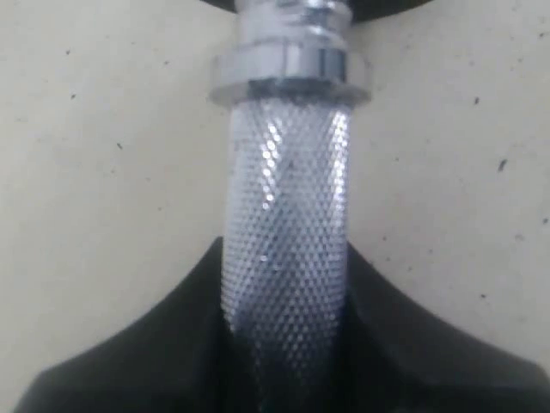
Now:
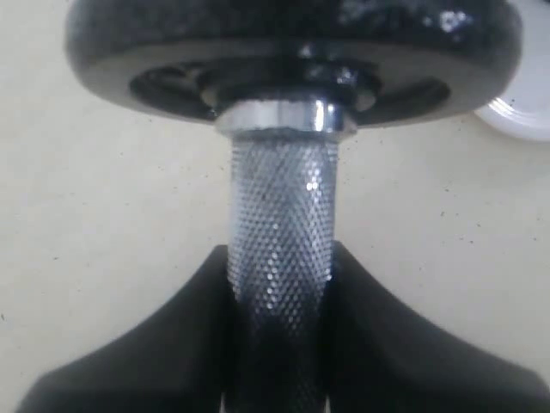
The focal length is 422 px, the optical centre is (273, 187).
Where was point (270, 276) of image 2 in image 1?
moved
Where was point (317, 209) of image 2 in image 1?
moved
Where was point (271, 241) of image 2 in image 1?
moved
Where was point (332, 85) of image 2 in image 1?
moved
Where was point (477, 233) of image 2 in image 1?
out of view
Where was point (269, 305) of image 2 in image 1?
moved
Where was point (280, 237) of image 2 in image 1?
moved
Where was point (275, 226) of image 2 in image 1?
moved
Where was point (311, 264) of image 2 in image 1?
moved
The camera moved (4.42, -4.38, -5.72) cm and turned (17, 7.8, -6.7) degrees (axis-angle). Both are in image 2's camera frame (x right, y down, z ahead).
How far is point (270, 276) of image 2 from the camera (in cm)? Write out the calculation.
Match in image 1: it moved, so can't triangulate
Depth by eye ≈ 8.9 cm
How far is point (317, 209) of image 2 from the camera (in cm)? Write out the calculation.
Match in image 1: it moved, so can't triangulate
Depth by eye ≈ 9.1 cm
